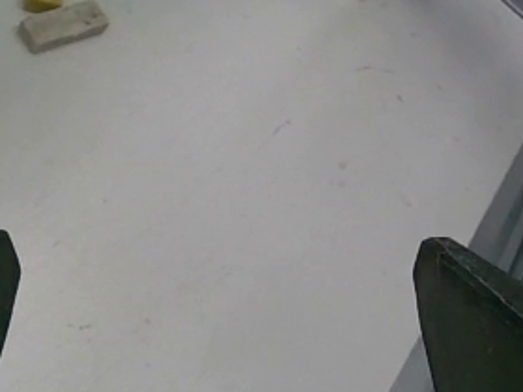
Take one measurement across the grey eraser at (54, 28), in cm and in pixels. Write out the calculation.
Actual size ≈ 5.6 cm
Opposite edges: (20, 37), (105, 15)
Size in the image = √((105 − 20)² + (37 − 15)²) = 88 px
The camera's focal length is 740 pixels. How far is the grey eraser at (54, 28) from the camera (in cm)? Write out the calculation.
Distance from the camera = focal length × actual size / size in the image = 740 × 5.6 / 88 = 47.1 cm
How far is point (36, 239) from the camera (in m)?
0.384
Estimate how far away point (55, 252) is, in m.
0.385
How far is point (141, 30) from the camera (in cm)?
49.2
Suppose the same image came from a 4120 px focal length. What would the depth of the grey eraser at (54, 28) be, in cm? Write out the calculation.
Distance from the camera = focal length × actual size / size in the image = 4120 × 5.6 / 88 = 262.2 cm
